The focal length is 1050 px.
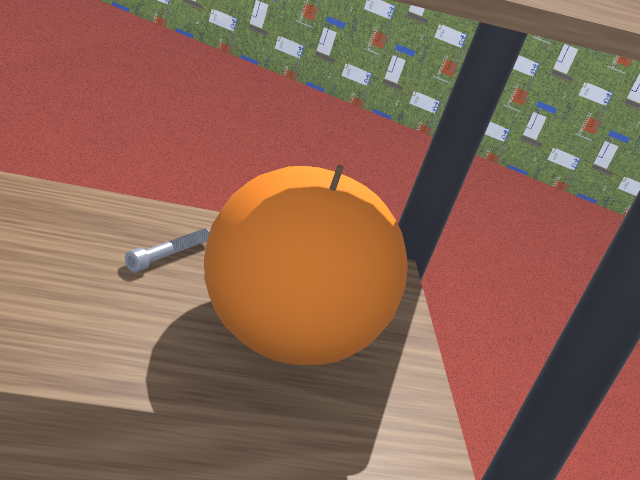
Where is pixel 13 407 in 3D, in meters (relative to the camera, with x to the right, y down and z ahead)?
(-0.105, 0.058, 0.360)

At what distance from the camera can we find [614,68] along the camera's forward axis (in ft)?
10.75

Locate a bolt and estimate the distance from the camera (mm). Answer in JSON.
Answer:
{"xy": [163, 250], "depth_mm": 445}

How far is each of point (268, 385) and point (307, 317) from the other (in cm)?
4.3

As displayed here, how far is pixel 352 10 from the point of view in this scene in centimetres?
343.4

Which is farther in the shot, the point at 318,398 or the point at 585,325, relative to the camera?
the point at 318,398

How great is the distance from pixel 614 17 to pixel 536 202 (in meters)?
3.19

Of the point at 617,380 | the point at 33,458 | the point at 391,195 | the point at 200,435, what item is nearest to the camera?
the point at 33,458

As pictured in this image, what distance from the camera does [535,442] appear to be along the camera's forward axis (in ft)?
1.12

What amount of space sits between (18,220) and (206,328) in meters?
0.10

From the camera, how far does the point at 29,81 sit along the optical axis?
3099 mm

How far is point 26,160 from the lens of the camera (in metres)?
2.77

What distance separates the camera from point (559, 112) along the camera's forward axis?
11.145 ft

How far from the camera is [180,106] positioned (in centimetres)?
323.8

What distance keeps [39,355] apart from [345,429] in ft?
0.38

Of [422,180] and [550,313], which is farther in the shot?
[550,313]

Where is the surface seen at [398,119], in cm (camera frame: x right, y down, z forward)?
(26.8, -41.1, 357.3)

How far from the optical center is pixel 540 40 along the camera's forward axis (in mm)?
3303
